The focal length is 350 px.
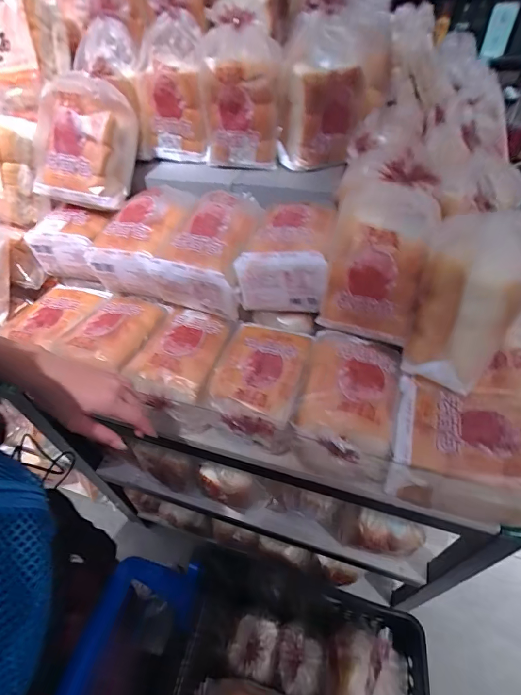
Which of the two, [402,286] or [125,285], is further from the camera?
[125,285]

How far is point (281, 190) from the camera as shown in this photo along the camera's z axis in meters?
0.651

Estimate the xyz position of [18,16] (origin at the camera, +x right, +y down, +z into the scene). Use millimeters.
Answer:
(-425, -581, 621)

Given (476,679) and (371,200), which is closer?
(371,200)

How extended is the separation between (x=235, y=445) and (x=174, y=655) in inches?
14.69

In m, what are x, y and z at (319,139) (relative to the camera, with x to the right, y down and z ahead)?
(0.107, -0.374, 0.634)

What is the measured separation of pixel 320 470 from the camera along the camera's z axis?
1.719ft

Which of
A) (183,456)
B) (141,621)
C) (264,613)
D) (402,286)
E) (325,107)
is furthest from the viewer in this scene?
(264,613)

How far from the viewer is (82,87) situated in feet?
1.949

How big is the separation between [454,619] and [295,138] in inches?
53.86

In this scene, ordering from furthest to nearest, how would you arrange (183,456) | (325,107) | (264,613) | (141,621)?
(264,613), (183,456), (325,107), (141,621)

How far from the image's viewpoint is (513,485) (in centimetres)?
40.3

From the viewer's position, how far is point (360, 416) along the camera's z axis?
45.6 cm

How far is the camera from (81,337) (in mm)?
580

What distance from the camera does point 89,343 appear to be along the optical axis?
565 millimetres

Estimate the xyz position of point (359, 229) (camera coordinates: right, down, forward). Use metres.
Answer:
(0.138, -0.164, 0.492)

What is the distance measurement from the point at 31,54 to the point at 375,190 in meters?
0.669

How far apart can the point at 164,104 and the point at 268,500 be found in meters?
0.864

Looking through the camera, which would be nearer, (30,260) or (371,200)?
(371,200)

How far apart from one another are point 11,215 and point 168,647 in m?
0.804

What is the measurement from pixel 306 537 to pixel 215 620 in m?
0.367

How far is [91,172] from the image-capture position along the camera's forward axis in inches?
24.54

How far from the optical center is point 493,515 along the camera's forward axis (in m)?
0.453
